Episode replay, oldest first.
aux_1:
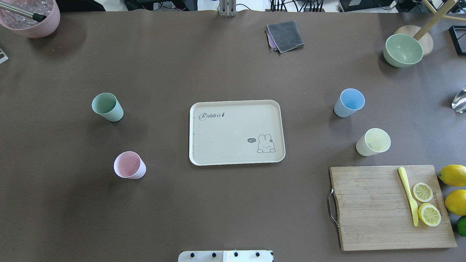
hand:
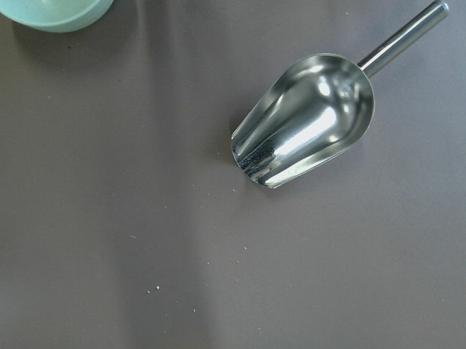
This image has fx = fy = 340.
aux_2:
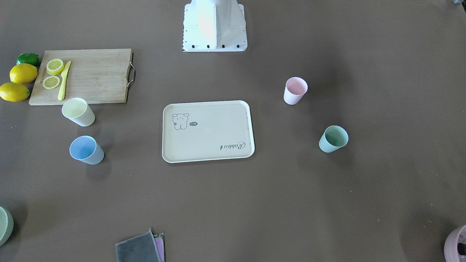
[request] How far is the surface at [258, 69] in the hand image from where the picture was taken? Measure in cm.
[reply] 35.9
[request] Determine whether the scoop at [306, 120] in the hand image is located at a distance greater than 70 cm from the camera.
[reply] No
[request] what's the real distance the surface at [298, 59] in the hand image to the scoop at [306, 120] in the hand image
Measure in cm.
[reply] 7.3
